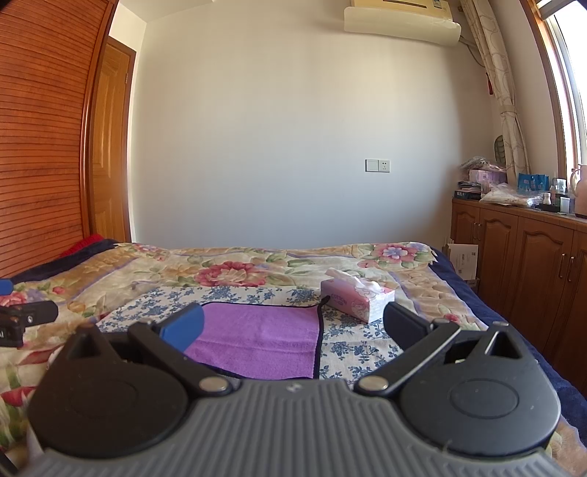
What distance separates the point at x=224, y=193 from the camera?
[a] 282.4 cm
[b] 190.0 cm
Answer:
b
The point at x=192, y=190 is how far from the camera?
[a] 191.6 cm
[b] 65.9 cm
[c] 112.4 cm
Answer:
a
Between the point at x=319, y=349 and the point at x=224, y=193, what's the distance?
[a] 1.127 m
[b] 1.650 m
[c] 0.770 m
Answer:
b
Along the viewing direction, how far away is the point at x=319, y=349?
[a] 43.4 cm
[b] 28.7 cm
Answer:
a
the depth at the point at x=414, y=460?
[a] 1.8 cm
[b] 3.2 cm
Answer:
b
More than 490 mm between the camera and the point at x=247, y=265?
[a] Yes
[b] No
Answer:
a
